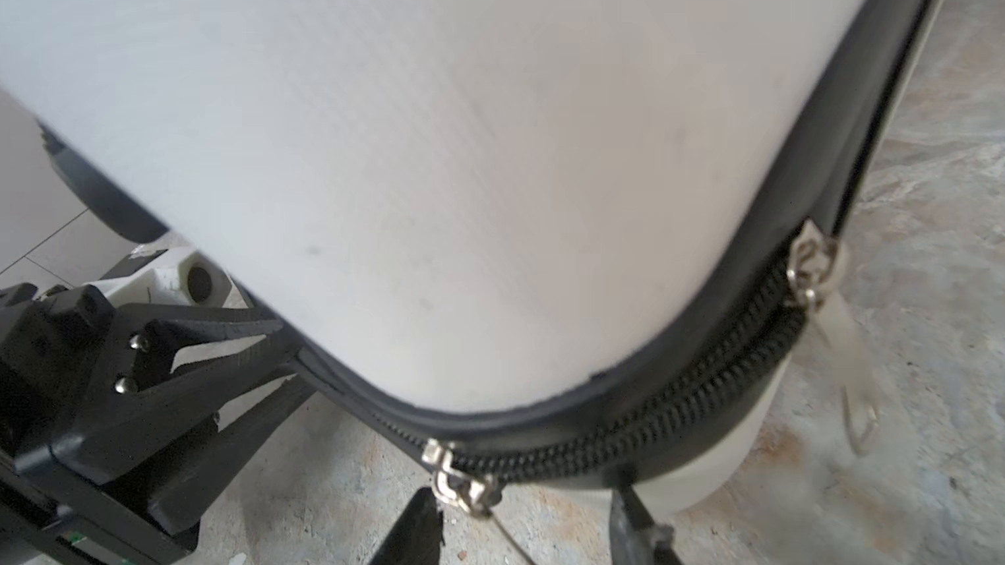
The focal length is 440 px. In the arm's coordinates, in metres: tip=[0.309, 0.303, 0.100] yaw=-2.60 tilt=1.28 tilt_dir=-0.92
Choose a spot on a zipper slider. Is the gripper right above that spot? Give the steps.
Zipper slider: at (452, 481)
Where the gripper would land: (508, 511)
Offset right in the picture ≈ -0.004 m
Offset up in the picture ≈ -0.001 m
Picture right, in the arm's axes = (cos(yaw), sin(yaw)) = (cos(-2.60), sin(-2.60)) = (-0.857, -0.516)
Picture up, in the arm's axes = (-sin(yaw), cos(yaw)) = (0.516, -0.857)
Move = offset right × picture right + offset up × picture up = -0.004 × (-0.857, -0.516) + (-0.001) × (0.516, -0.857) = (0.003, 0.003) m
Goal = tip + move = (0.309, 0.303) + (0.003, 0.003) = (0.312, 0.306) m
Length of the move = √(0.003² + 0.003²) = 0.004 m
Lined up (within 0.02 m)? 0.004 < 0.02, so yes
